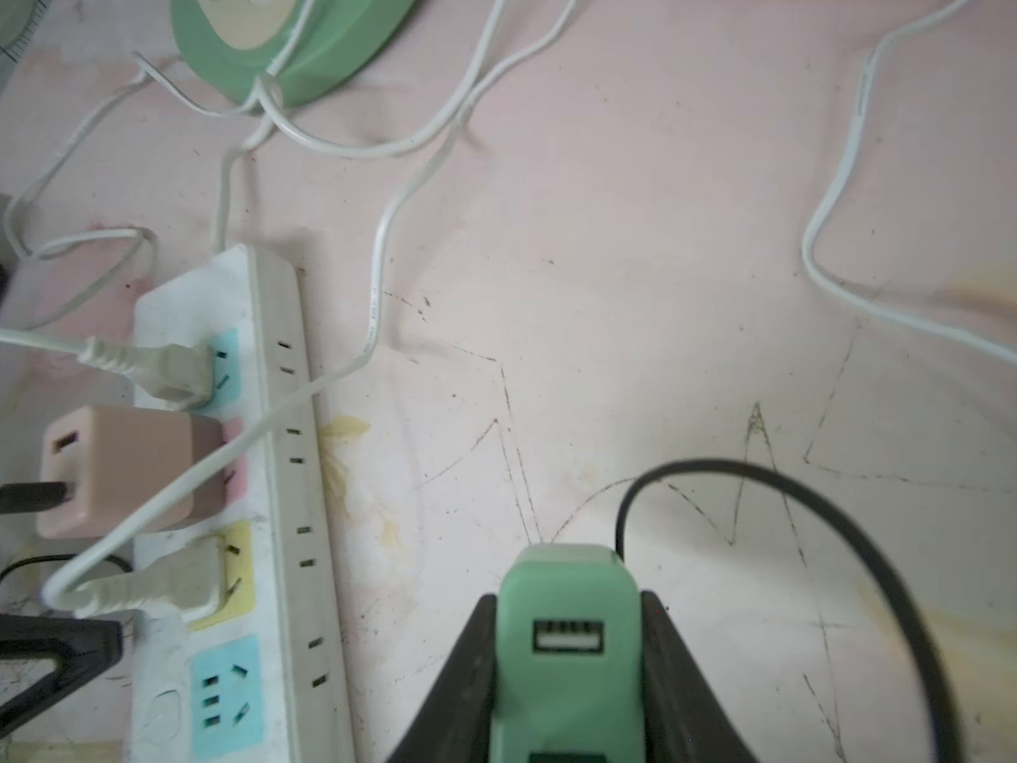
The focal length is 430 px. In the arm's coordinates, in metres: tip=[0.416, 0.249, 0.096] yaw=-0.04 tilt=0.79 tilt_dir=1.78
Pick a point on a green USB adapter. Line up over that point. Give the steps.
Green USB adapter: pixel (567, 659)
Where the gripper would land: (565, 620)
Error right in the image ≈ 0.005 m
Error up in the image ≈ -0.003 m
Image right, in the arm's axes = (cos(yaw), sin(yaw)) = (cos(-0.04), sin(-0.04)) = (0.999, -0.040)
Image up, in the arm's axes = (-sin(yaw), cos(yaw)) = (0.040, 0.999)
Move = error right × image right + error up × image up = 0.005 × (0.999, -0.040) + (-0.003) × (0.040, 0.999) = (0.005, -0.003) m
Target = tip + move = (0.416, 0.249) + (0.005, -0.003) = (0.421, 0.246) m
Length of the move = √(0.005² + (-0.003)²) = 0.006 m
Lined up already (within 0.02 m)? 0.006 < 0.02, so yes
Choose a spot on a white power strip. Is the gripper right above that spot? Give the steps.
White power strip: pixel (286, 459)
Where the gripper would land: (565, 620)
Error right in the image ≈ -0.139 m
Error up in the image ≈ 0.040 m
Image right, in the arm's axes = (cos(yaw), sin(yaw)) = (cos(-0.04), sin(-0.04)) = (0.999, -0.040)
Image up, in the arm's axes = (-sin(yaw), cos(yaw)) = (0.040, 0.999)
Move = error right × image right + error up × image up = -0.139 × (0.999, -0.040) + 0.040 × (0.040, 0.999) = (-0.137, 0.046) m
Target = tip + move = (0.416, 0.249) + (-0.137, 0.046) = (0.279, 0.295) m
Length of the move = √((-0.137)² + 0.046²) = 0.145 m
Lined up (within 0.02 m)? 0.145 ≥ 0.02, so no
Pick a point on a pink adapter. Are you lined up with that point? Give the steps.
Pink adapter: pixel (119, 470)
Where the gripper would land: (565, 620)
Error right in the image ≈ -0.164 m
Error up in the image ≈ 0.031 m
Image right, in the arm's axes = (cos(yaw), sin(yaw)) = (cos(-0.04), sin(-0.04)) = (0.999, -0.040)
Image up, in the arm's axes = (-sin(yaw), cos(yaw)) = (0.040, 0.999)
Move = error right × image right + error up × image up = -0.164 × (0.999, -0.040) + 0.031 × (0.040, 0.999) = (-0.163, 0.038) m
Target = tip + move = (0.416, 0.249) + (-0.163, 0.038) = (0.253, 0.287) m
Length of the move = √((-0.163)² + 0.038²) = 0.167 m
Lined up (within 0.02 m)? 0.167 ≥ 0.02, so no
